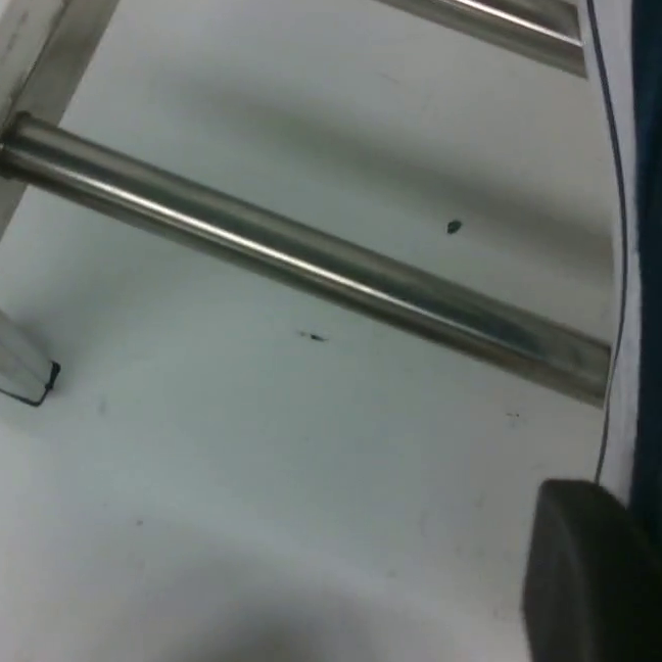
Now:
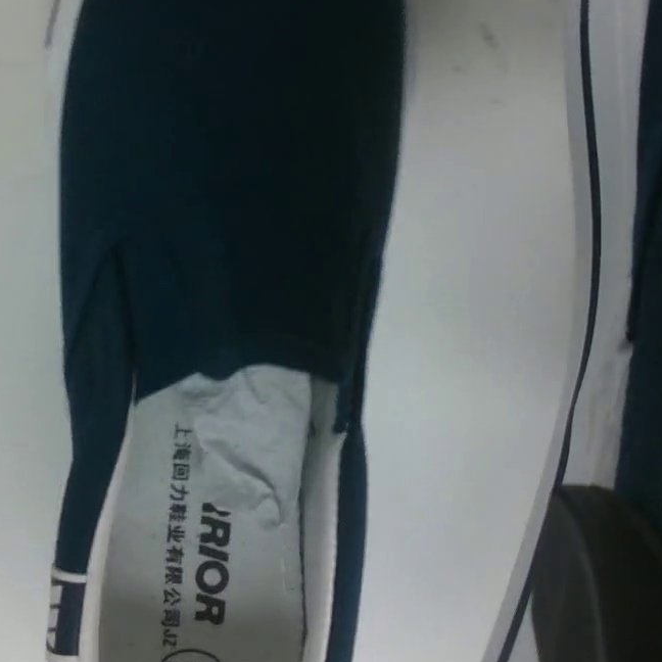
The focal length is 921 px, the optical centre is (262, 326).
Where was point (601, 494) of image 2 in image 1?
on the gripper
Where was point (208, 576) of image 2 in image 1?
out of view
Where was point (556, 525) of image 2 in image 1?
on the gripper
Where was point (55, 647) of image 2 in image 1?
out of view
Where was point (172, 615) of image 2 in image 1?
out of view
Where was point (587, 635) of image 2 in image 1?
on the gripper
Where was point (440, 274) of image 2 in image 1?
out of view
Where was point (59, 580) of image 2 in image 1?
out of view
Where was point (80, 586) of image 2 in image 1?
out of view
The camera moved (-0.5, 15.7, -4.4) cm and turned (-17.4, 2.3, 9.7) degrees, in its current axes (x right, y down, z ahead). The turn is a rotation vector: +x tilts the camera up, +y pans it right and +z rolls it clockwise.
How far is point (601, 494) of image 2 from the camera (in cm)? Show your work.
Same point in image 1: it moves with the camera, so can't triangulate
Estimated depth ≈ 11.0 cm
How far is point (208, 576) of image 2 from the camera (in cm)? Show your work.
Same point in image 1: out of view, so can't triangulate
Estimated depth ≈ 25.1 cm
